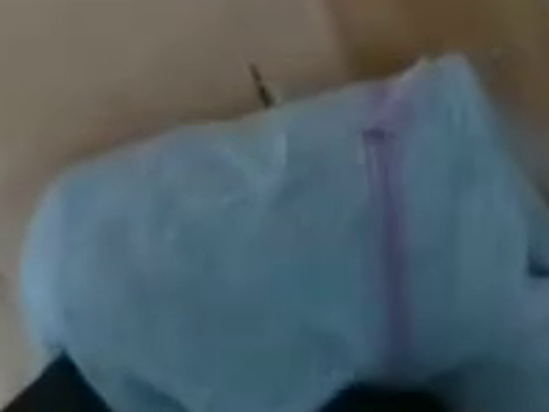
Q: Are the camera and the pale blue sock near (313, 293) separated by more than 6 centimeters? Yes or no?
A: yes
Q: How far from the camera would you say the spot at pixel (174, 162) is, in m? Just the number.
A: 0.087
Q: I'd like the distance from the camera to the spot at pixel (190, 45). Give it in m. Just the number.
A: 0.080
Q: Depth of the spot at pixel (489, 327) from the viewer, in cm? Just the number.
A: 9.6
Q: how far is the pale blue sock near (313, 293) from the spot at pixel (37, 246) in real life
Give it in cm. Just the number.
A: 2.8
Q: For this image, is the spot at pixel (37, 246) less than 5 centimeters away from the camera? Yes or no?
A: no
